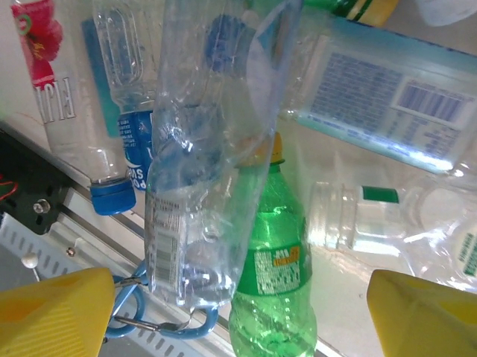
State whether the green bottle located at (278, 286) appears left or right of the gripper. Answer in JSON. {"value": "right"}
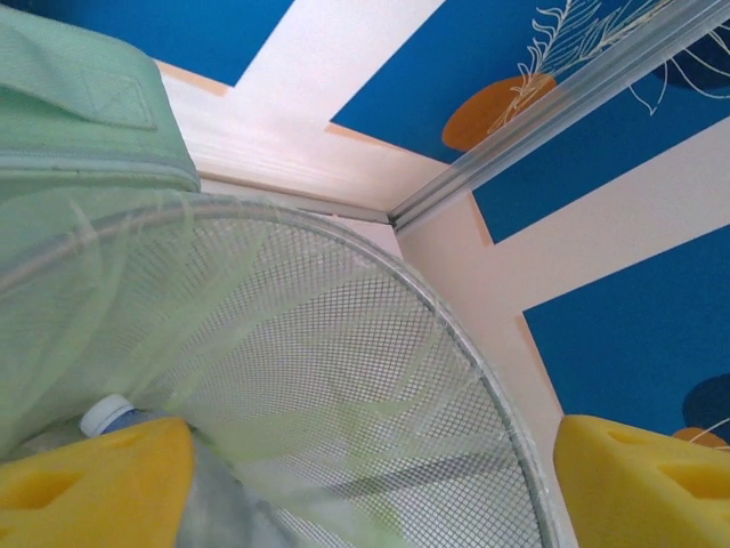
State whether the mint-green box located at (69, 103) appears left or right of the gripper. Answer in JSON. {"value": "left"}
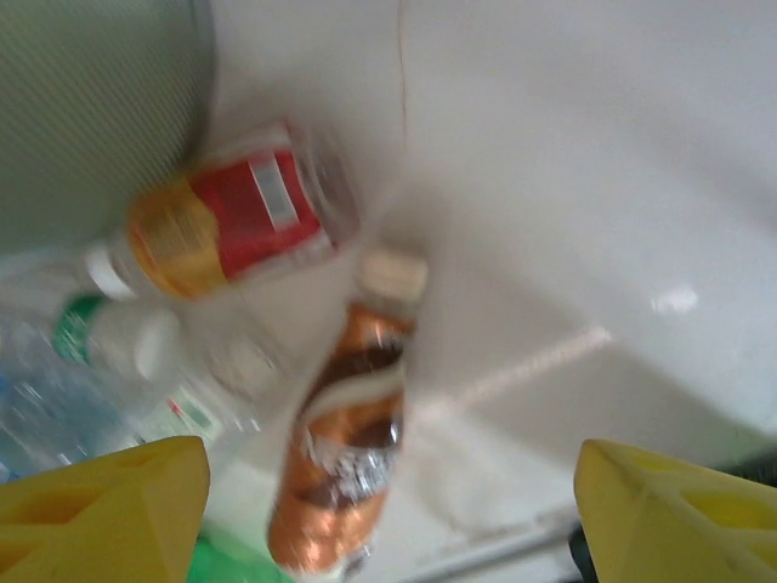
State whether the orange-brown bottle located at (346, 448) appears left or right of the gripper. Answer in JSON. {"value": "left"}
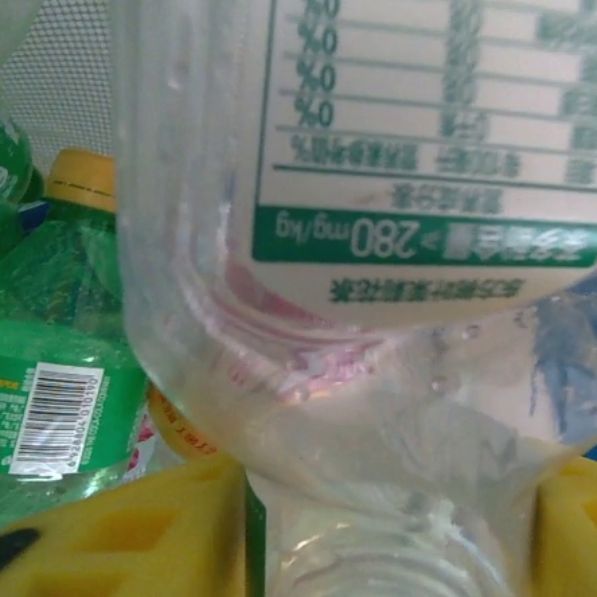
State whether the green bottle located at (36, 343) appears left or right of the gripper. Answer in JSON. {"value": "left"}
